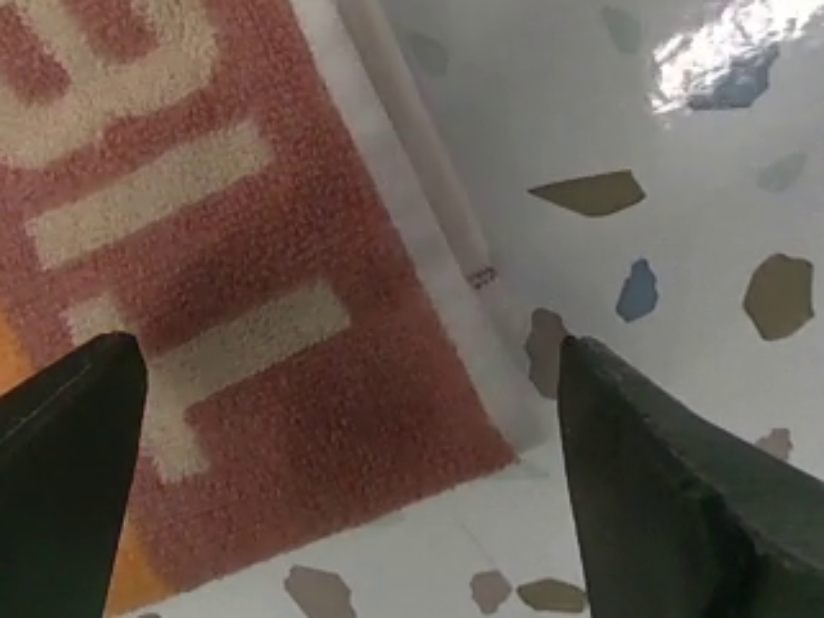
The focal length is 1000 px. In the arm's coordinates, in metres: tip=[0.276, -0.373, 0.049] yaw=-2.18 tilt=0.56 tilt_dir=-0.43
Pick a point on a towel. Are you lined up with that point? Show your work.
Towel: pixel (62, 85)
Where the gripper would land: (354, 329)
Gap right in the image ≈ -0.043 m
Gap up in the image ≈ 0.037 m
Image right, in the arm's axes = (cos(yaw), sin(yaw)) = (cos(-2.18), sin(-2.18)) = (-0.572, -0.820)
Image up, in the arm's axes = (-sin(yaw), cos(yaw)) = (0.820, -0.572)
Move = gap right × image right + gap up × image up = -0.043 × (-0.572, -0.820) + 0.037 × (0.820, -0.572) = (0.055, 0.014) m
Goal = tip + move = (0.276, -0.373) + (0.055, 0.014) = (0.331, -0.359) m
Distance to move = √(0.055² + 0.014²) = 0.057 m
Lined up (within 0.02 m)? 0.057 ≥ 0.02, so no
